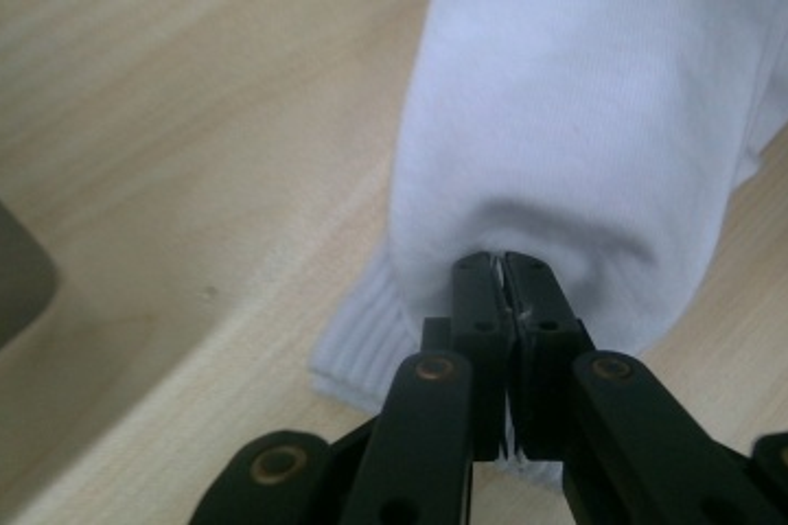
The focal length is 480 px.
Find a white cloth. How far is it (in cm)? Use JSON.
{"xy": [596, 108], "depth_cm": 9.6}
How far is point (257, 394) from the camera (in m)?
0.117
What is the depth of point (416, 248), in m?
0.099
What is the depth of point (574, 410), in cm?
6.2
